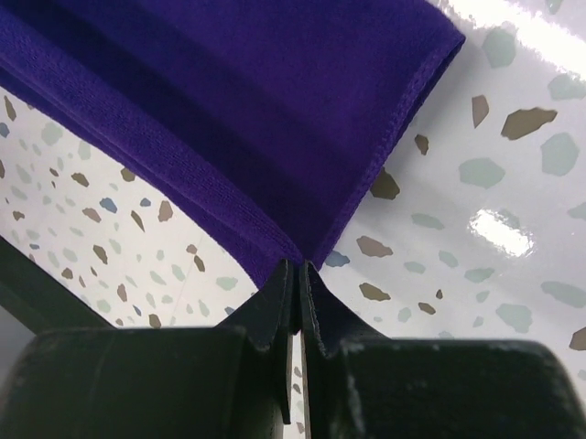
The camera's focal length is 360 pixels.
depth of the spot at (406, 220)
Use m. around 0.193 meters
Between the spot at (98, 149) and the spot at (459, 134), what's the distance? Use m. around 0.246 meters
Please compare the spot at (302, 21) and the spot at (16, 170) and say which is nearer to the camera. the spot at (302, 21)
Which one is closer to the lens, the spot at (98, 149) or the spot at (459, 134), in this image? the spot at (459, 134)
